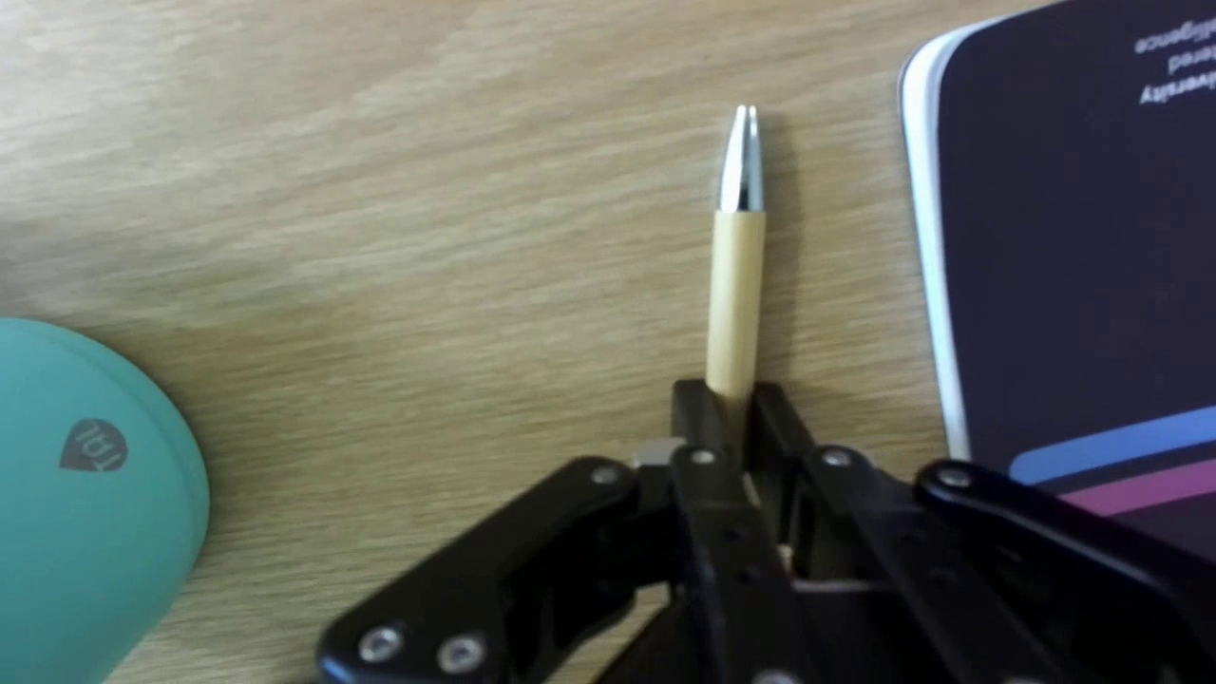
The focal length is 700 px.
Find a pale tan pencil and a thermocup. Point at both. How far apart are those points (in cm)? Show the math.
Pale tan pencil: pixel (735, 294), depth ≈ 15.4 cm
Thermocup: pixel (85, 532), depth ≈ 13.6 cm
Difference in the image plane ≈ 13.8 cm
Depth difference = 15.4 - 13.6 = 1.8 cm
Total distance = sqrt(difference in the image plane^2 + depth difference^2) = sqrt(13.8^2 + 1.8^2) = 13.9 cm
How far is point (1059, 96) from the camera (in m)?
0.141
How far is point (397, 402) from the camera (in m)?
0.170
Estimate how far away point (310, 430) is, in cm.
17.3
